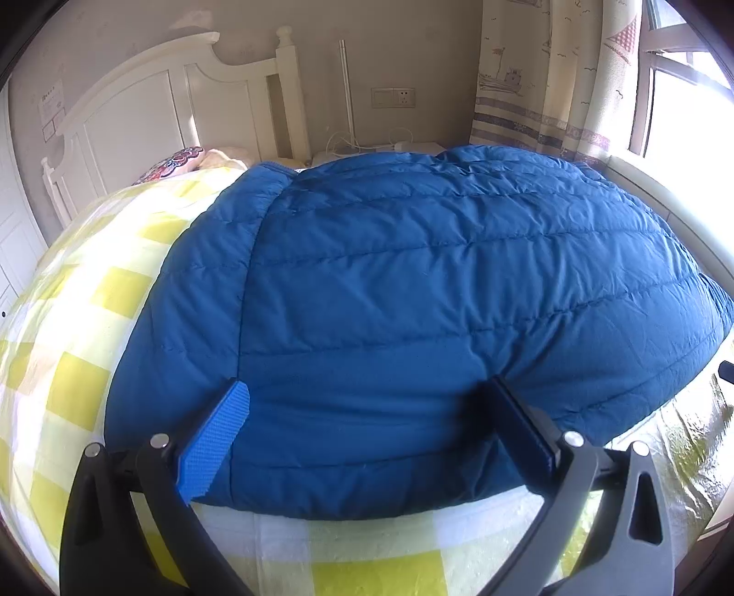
Prompt: what depth is the spot at pixel (282, 418) at
In millimeters, please. Roughly is fine. Use a full sentence.
Response: The camera is separated from the spot at pixel (282, 418) by 104 millimetres.

Prompt: What depth does the camera see the spot at pixel (318, 483) at (millimeters)? Roughly is fine. Use a full sentence.
Response: In this image, the depth of the spot at pixel (318, 483) is roughly 90 millimetres.

Prompt: depth from camera for the spot at pixel (327, 526)
In millimeters, please. Roughly is fine. Use a full sentence.
Response: Seen from the camera, the spot at pixel (327, 526) lies at a depth of 94 millimetres.

Prompt: What distance separates the spot at pixel (282, 418) from the spot at pixel (205, 268) (millimeters)? Roughly is fine. Use a full sentence.
Response: Measured point to point, the spot at pixel (282, 418) and the spot at pixel (205, 268) are 94 millimetres apart.

